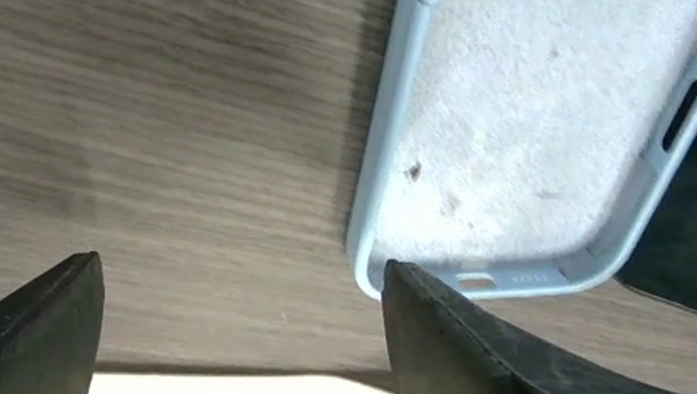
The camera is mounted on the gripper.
closer: the spot at x=458, y=124 or the spot at x=497, y=289 ... spot at x=458, y=124
camera-nearest of the spot at x=194, y=345 and the spot at x=513, y=75 ... spot at x=513, y=75
further back: the spot at x=419, y=328 or the spot at x=219, y=231 ... spot at x=219, y=231
direct distance the spot at x=458, y=124–the spot at x=194, y=345 (m) ... 0.093
the spot at x=208, y=288 depth (from camera) (m) ... 0.175
3D distance between the spot at x=497, y=289 and the spot at x=513, y=75 (m) ... 0.061
estimated 3D distance, the spot at x=208, y=288 to the spot at x=419, y=328 (m) ... 0.073
